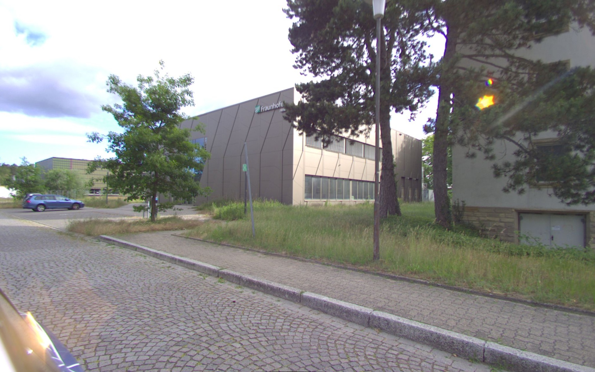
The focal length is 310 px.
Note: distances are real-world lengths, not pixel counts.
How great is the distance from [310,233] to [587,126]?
8398 mm

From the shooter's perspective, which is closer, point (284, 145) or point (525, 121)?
point (525, 121)

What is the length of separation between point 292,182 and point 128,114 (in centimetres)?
1349

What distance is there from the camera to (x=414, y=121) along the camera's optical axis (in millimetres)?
19232

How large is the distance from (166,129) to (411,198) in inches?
1476

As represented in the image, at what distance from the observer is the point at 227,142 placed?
3065 cm

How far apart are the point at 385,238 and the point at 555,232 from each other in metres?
10.9

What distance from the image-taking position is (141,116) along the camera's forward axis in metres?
13.4

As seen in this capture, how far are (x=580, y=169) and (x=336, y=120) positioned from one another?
6755 millimetres

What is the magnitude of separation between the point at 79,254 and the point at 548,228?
18.7m

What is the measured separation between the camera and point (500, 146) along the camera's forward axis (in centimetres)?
1561

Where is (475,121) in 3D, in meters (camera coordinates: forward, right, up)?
(7.92, 4.69, 1.58)

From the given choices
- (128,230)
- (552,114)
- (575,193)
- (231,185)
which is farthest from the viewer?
(231,185)

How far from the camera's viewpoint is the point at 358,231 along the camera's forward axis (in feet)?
33.9

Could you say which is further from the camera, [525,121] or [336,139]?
[336,139]

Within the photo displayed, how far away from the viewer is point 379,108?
620 cm

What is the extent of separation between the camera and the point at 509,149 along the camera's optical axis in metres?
15.3

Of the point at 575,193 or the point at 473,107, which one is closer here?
the point at 473,107

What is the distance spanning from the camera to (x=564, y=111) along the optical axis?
290 inches

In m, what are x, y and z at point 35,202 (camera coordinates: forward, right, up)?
(27.02, -22.47, -1.48)

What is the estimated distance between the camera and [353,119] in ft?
35.6

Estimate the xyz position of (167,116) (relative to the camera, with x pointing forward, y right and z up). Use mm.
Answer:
(14191, -5757, 3068)

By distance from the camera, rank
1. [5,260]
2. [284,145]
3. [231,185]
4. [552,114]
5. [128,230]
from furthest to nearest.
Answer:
[231,185] → [284,145] → [128,230] → [552,114] → [5,260]
